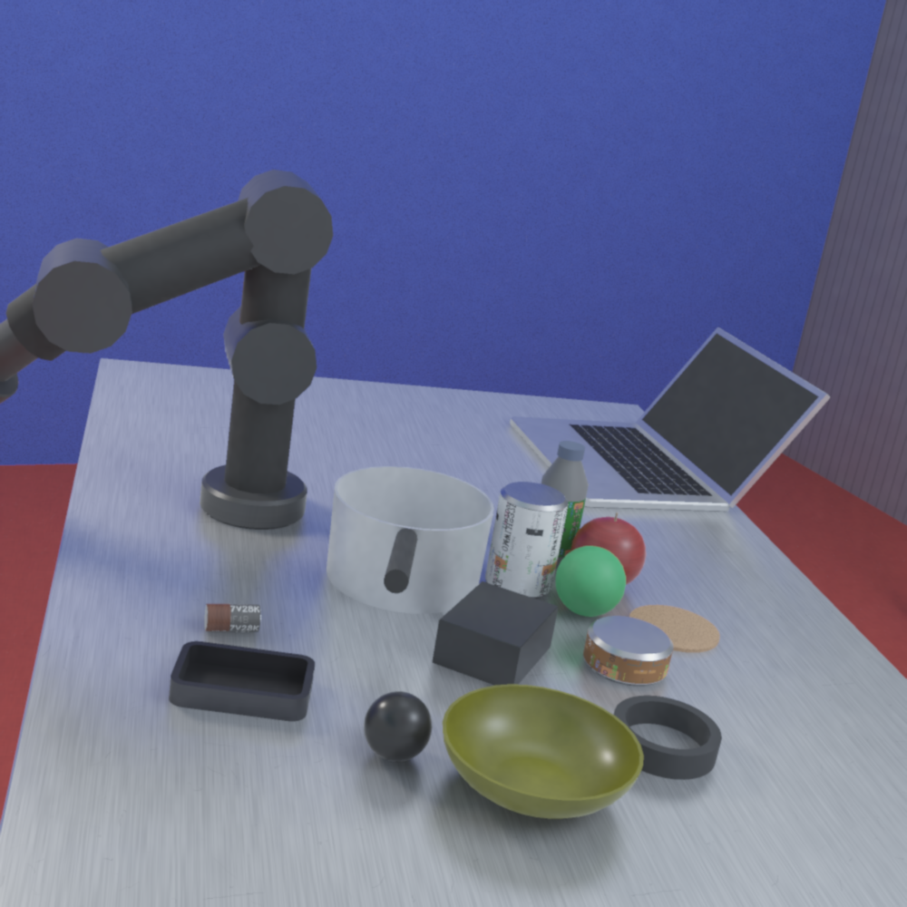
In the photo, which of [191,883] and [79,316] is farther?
[79,316]

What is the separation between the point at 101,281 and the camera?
1.23 metres

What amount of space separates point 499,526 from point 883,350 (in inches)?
124.40

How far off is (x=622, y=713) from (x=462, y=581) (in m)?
0.25

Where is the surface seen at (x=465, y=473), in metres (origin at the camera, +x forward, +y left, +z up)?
(1.700, -0.016, -0.027)

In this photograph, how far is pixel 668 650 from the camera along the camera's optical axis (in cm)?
123.6

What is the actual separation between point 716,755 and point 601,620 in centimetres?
20.5

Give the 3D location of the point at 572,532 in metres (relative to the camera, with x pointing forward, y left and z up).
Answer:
(1.446, -0.136, -0.090)

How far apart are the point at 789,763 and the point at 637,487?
0.62 m

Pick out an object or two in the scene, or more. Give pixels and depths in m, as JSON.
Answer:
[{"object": "laptop", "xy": [689, 433], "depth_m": 1.865}, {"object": "pot", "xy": [435, 551], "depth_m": 1.278}]

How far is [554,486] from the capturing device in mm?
1425

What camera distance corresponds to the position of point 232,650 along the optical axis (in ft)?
3.73

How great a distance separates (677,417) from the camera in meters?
1.91

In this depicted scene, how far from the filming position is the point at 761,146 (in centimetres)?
414.4

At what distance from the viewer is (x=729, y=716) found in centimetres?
120.2

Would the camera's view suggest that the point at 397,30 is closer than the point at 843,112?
Yes

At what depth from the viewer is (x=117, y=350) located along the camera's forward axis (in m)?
3.48

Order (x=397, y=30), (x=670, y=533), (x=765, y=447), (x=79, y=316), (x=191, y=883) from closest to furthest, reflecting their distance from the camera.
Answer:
(x=191, y=883) → (x=79, y=316) → (x=670, y=533) → (x=765, y=447) → (x=397, y=30)
